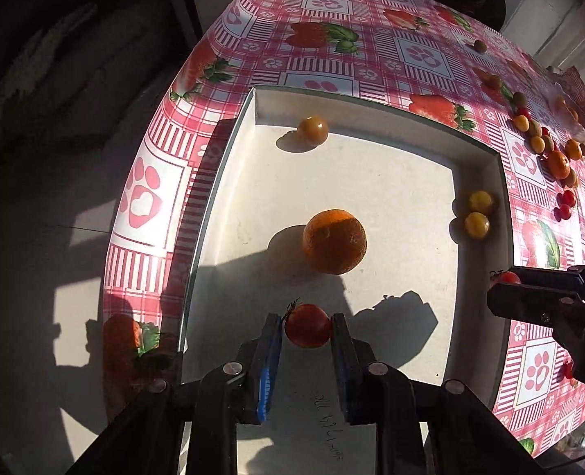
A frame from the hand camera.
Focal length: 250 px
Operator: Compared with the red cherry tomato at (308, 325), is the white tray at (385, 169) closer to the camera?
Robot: No.
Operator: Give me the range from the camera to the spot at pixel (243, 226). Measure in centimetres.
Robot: 17.1 cm.
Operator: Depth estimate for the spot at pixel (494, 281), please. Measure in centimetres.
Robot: About 10.6 cm from the camera.
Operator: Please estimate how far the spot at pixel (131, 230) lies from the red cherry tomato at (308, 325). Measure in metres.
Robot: About 0.125 m apart.
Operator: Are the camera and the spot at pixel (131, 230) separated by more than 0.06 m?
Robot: Yes.
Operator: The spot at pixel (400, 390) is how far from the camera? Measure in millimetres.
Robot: Its depth is about 62 mm.
